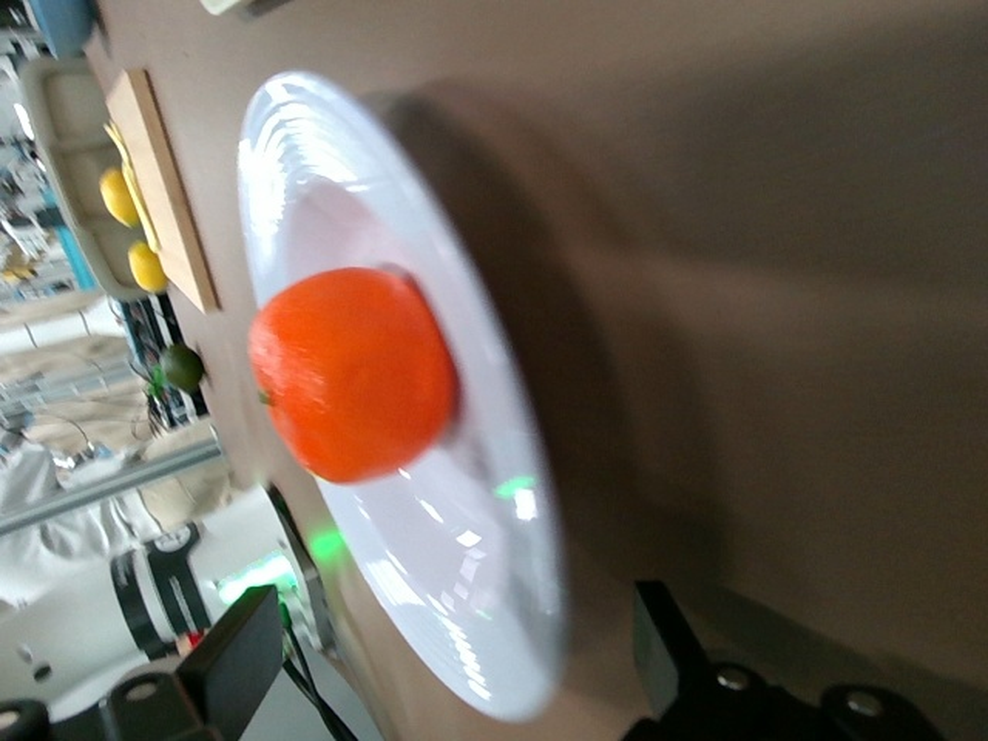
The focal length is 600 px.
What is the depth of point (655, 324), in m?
0.130
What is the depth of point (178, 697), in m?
0.102
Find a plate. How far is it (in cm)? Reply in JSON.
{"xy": [465, 527], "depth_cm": 22.0}
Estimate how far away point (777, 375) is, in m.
0.109
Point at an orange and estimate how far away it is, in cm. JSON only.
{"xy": [352, 394], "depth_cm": 17.5}
